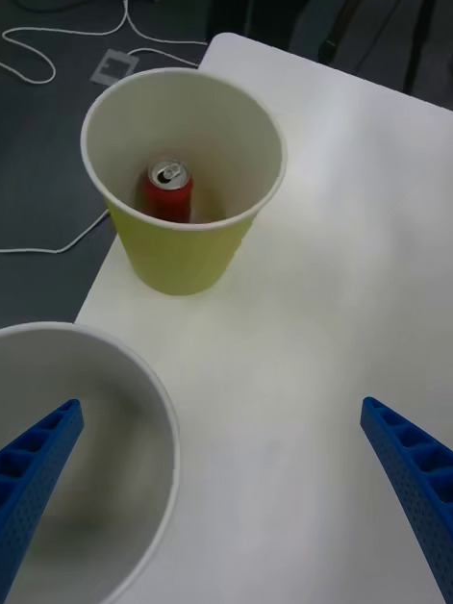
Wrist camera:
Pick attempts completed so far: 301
Does the camera see point 364,331 from a shorter distance than point 150,220? No.
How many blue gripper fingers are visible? Two blue fingers
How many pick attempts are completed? 301 pick attempts have been completed.
How far does the camera sit from the green bin seen at 183,263? Reply in plain English. The camera is 436 mm from the green bin seen at 183,263.
Work out how far point 280,378 is from the camera's viewpoint. Reply in plain English. Its depth is about 549 mm.
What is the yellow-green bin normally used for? Holding trash or other items
Could you estimate how far the can seen at 168,189 is from the camera? Reply in plain English. 463 mm.
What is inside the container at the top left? It is a red drink can with a silver top.
